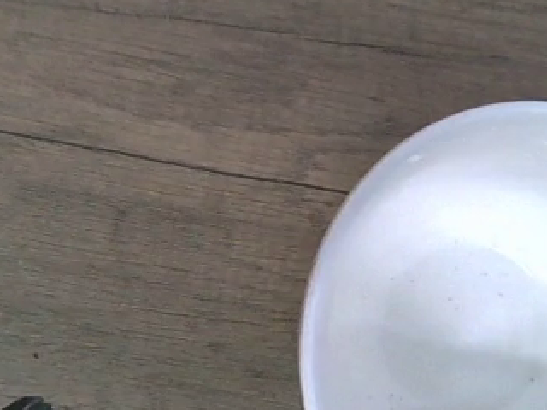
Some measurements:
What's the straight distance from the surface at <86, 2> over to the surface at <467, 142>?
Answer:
12.6 cm
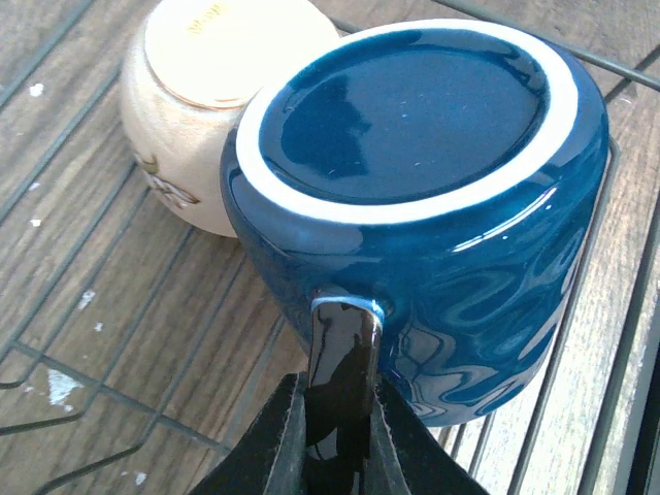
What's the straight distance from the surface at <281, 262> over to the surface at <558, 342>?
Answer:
18.0 cm
